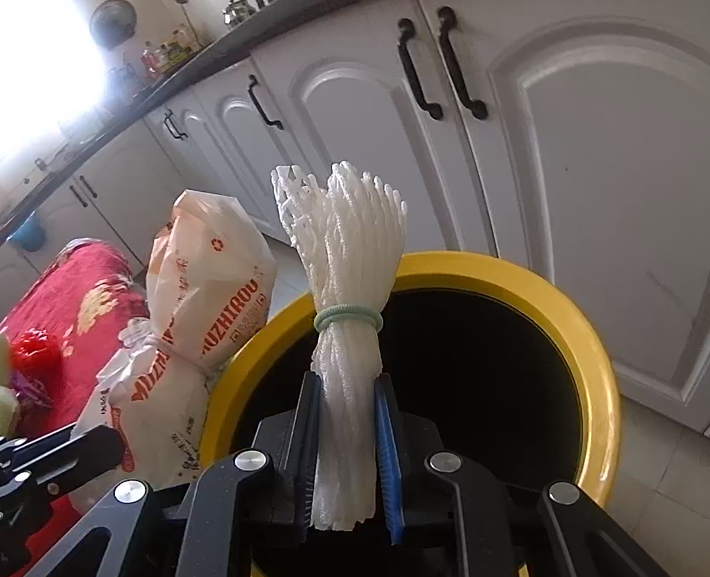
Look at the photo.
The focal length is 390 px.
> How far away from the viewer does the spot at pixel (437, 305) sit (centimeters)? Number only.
29.4
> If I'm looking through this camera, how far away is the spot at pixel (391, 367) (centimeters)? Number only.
35.1
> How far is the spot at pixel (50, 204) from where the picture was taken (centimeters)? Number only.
130.3
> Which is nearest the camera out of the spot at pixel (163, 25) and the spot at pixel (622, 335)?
spot at pixel (622, 335)
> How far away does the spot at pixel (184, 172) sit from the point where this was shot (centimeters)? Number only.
161.3
